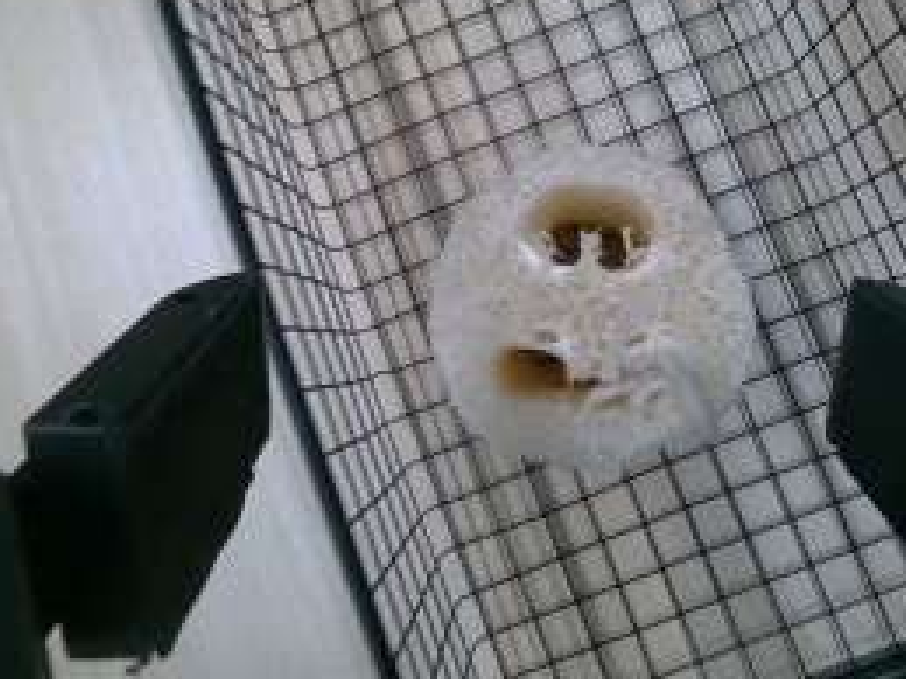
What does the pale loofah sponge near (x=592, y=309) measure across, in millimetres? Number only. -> 58
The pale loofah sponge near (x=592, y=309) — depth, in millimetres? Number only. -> 141
